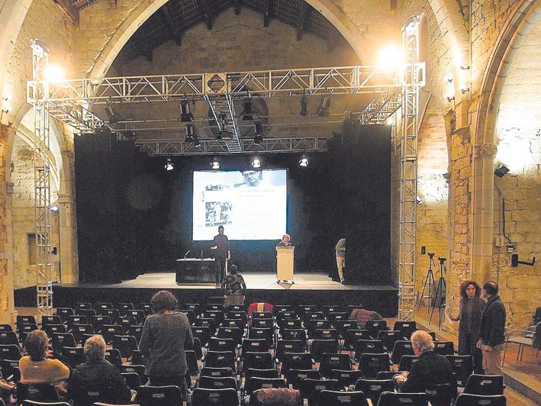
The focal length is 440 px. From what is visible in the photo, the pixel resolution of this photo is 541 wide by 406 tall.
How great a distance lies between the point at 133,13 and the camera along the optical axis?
13.3 metres

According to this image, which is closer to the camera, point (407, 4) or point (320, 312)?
point (320, 312)

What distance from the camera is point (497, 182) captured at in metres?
8.58

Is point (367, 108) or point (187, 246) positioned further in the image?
point (187, 246)

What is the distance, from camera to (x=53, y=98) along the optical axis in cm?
1001

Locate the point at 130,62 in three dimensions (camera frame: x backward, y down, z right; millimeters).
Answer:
(-16829, -5495, -5528)

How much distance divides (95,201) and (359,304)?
7.74 m

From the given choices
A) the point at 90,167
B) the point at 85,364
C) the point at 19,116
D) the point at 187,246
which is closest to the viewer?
the point at 85,364

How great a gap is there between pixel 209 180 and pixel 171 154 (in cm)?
178

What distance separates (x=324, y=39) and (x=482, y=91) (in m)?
10.3

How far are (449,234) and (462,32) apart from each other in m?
3.88

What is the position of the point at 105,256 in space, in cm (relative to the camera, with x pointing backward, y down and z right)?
(-1232, 154, -481)

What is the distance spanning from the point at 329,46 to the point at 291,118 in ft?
9.87

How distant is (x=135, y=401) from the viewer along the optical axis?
368 cm

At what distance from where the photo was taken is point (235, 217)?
49.7 ft

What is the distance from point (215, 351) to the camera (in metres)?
5.14

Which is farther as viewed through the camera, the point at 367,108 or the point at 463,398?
the point at 367,108

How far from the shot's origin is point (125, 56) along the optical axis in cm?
1623

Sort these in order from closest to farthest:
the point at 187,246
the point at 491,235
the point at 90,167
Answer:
1. the point at 491,235
2. the point at 90,167
3. the point at 187,246

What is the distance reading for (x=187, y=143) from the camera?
46.8 feet

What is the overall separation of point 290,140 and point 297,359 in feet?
37.4

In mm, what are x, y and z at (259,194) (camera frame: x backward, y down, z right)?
(-15193, -270, -425)

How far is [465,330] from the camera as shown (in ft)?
19.6
